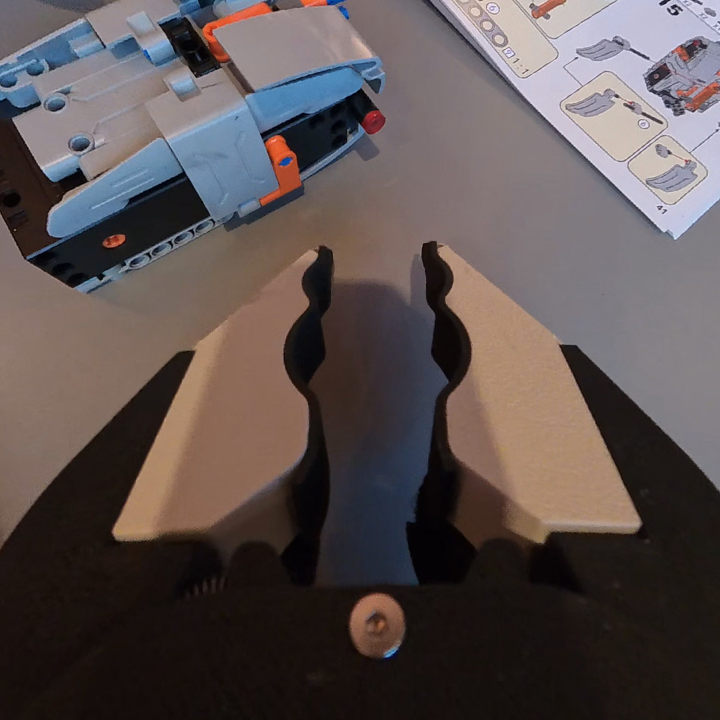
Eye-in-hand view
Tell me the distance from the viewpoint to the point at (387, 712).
Somewhere near 4.9 cm.

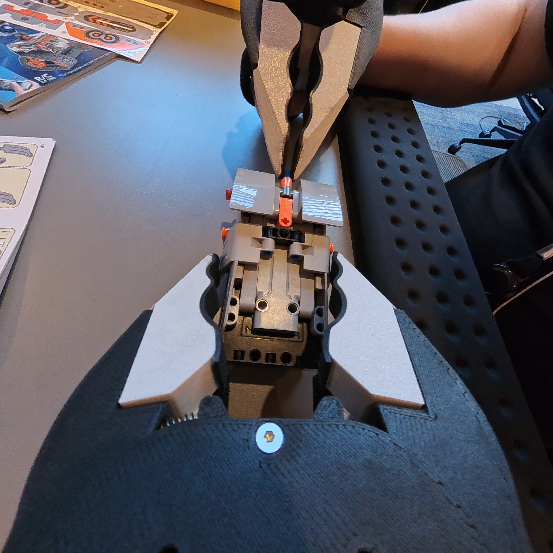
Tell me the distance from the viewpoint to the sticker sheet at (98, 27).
Somewhere near 25.4 cm.

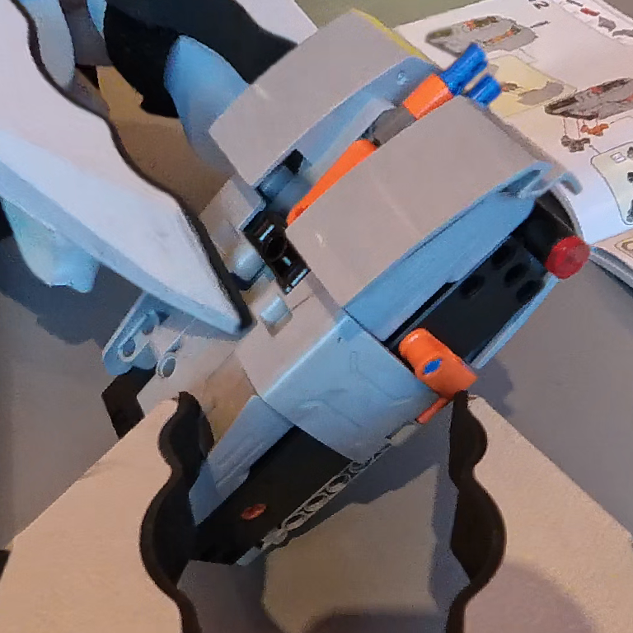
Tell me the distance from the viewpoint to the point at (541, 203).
Somewhere near 13.8 cm.

